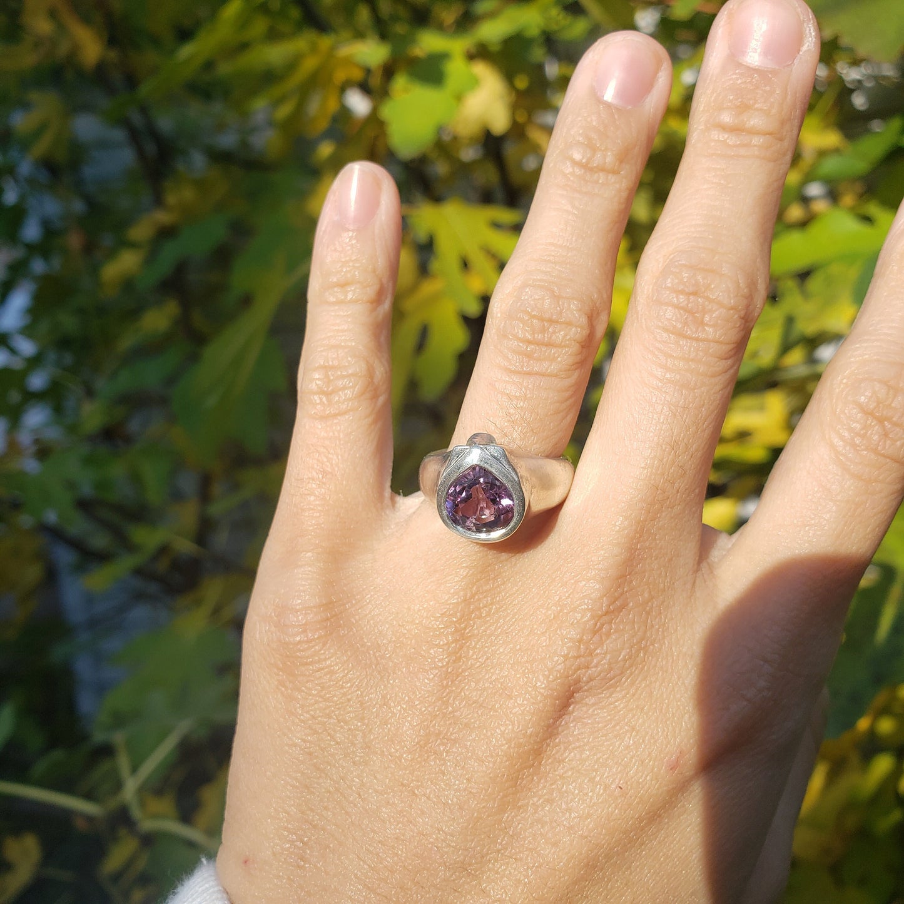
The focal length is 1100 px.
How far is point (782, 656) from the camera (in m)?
0.164
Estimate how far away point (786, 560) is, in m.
0.165
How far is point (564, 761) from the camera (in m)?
0.166
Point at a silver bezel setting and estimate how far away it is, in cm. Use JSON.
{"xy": [497, 470], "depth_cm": 15.8}
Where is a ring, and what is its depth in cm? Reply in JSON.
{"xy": [492, 487], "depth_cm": 15.9}
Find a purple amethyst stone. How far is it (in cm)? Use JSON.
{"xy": [479, 502], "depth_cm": 16.0}
